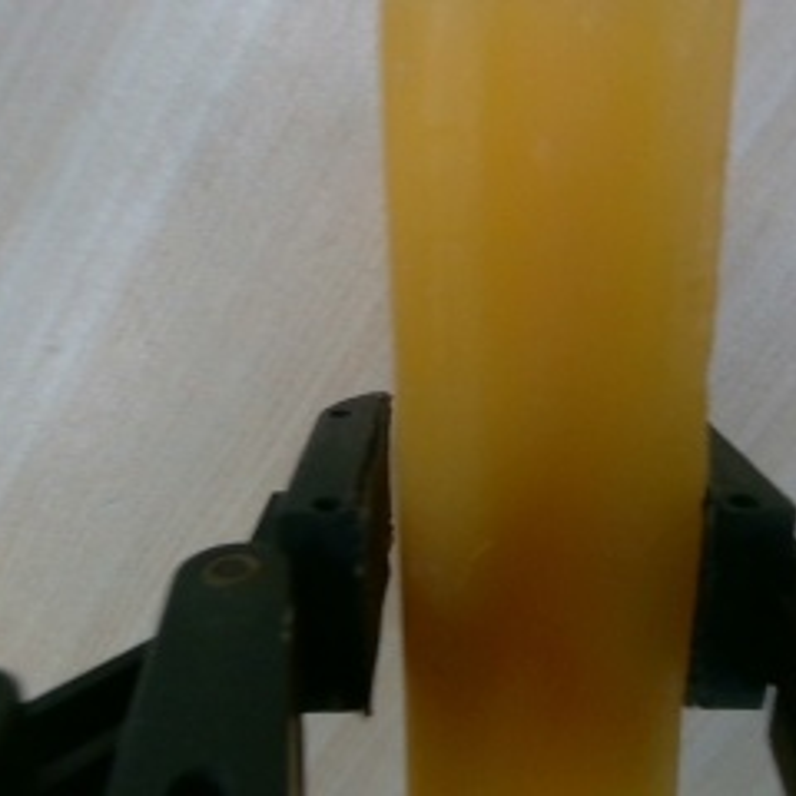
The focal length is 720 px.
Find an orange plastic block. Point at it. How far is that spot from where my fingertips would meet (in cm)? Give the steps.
Where the fingertips would meet: pixel (506, 446), depth ~ 11.4 cm
Orange plastic block: pixel (555, 333), depth ~ 6.4 cm
Forward = object depth - fingertip depth = 6.4 - 11.4 = -5.0 cm
Right of the fingertips ~ 0.0 cm
Down from the fingertips ~ -1.3 cm
Distance = sqrt(forward**2 + right**2 + down**2) = sqrt((-5.0)**2 + 0.0**2 + (-1.3)**2) = 5.2 cm
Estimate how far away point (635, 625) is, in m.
0.073
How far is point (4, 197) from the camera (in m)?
0.126
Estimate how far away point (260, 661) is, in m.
0.059
